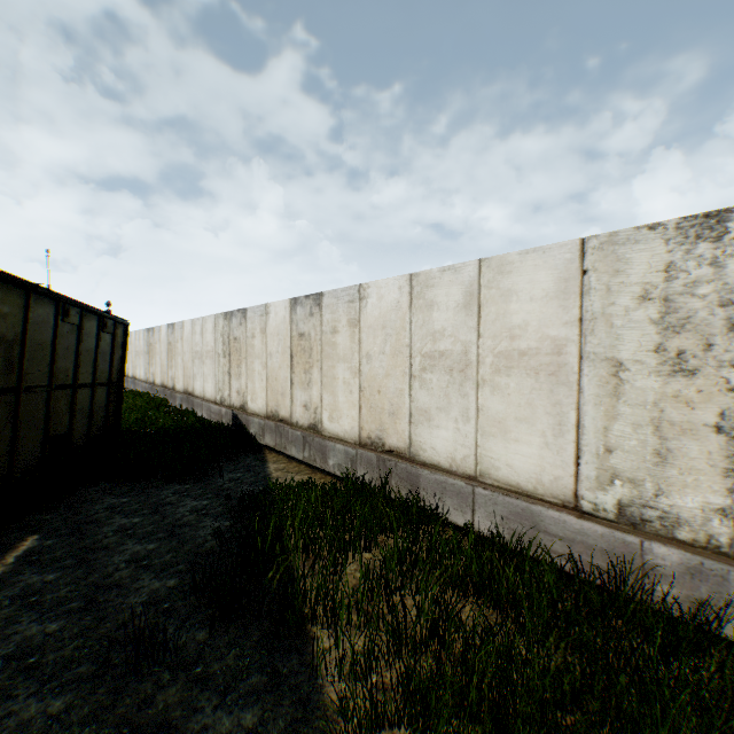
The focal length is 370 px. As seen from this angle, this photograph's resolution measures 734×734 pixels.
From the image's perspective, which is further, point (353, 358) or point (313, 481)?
point (313, 481)

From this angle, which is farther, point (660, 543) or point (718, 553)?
point (660, 543)

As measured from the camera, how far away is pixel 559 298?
4.09 m

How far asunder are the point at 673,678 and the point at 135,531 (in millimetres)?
6047

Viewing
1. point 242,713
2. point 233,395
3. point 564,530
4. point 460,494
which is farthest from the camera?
point 233,395

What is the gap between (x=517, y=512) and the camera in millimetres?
4461

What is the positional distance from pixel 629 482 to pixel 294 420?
643 cm

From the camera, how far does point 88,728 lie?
8.19ft

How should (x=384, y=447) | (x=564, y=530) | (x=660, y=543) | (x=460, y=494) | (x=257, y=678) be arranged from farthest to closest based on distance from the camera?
(x=384, y=447), (x=460, y=494), (x=564, y=530), (x=660, y=543), (x=257, y=678)

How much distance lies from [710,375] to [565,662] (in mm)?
2645

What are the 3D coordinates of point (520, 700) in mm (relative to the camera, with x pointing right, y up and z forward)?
(1014, -2206, 2430)

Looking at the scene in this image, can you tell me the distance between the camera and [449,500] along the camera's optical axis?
5.22 metres

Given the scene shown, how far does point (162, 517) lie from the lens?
18.6 feet

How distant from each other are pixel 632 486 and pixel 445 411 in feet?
7.52

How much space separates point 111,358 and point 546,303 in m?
9.60

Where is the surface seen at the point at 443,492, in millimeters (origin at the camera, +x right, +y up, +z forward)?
(1099, -1810, 5289)

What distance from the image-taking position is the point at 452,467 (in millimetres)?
5207

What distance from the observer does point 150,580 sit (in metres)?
4.11

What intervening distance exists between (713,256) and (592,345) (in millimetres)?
1183

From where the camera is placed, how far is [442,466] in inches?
210

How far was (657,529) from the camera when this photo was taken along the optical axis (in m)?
3.48

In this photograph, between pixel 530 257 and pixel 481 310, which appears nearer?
pixel 530 257

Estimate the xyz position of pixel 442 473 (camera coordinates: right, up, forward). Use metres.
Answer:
(1.09, -1.54, 5.32)
